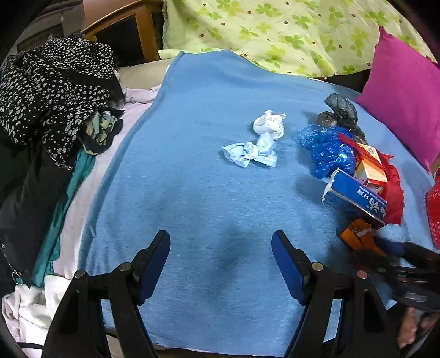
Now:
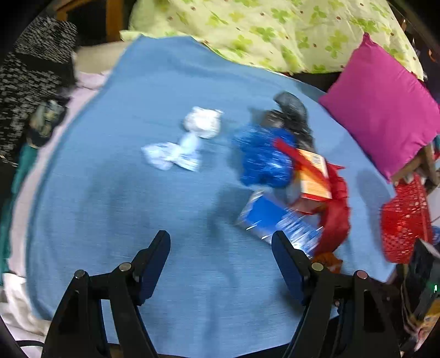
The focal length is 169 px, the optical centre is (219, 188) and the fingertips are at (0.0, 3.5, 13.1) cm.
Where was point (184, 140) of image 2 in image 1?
[260, 139]
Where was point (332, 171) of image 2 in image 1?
[385, 159]
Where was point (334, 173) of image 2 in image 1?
[387, 161]
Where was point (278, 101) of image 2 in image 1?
[328, 102]
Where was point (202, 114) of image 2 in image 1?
[271, 117]
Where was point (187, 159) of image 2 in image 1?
[266, 156]
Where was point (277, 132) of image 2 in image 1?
[336, 129]
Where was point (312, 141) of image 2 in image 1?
[364, 136]
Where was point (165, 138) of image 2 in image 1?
[239, 140]
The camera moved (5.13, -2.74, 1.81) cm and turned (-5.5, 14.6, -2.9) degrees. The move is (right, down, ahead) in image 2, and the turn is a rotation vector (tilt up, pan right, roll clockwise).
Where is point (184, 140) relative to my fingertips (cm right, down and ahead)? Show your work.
Same point in image 1: (260, 139)
Lens distortion: too large to triangulate
Depth ≈ 21.9 cm
Right of the camera ≈ -4.7 cm
Down from the camera ≈ -6.6 cm
From the fingertips = (right, down, depth) - fingertips = (-4.7, -6.6, 21.9) - (0.0, 3.5, 13.1) = (-4.7, -10.1, 8.8) cm
Between the fingers? no
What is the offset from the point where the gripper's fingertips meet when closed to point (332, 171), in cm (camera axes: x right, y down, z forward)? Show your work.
Same point in image 1: (385, 159)
Lens distortion: too large to triangulate
Depth ≈ 20.8 cm
Right of the camera ≈ 16.7 cm
Down from the camera ≈ -2.6 cm
From the fingertips = (right, down, depth) - fingertips = (16.7, -2.6, 20.8) - (0.0, 3.5, 13.1) = (16.7, -6.1, 7.7) cm
Between the fingers? no
